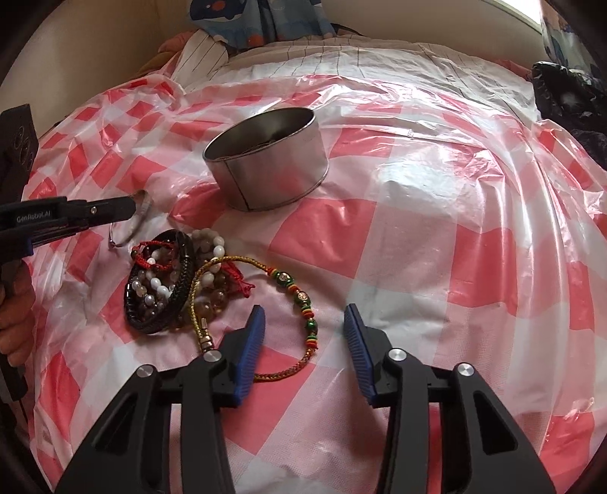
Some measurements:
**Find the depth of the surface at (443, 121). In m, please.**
0.209 metres

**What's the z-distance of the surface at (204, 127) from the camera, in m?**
0.247 metres

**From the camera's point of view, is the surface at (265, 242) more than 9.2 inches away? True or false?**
False

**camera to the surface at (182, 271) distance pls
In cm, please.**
12.8 centimetres

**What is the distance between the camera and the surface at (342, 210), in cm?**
15.1 centimetres

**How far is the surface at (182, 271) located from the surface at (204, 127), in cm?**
21.6 centimetres

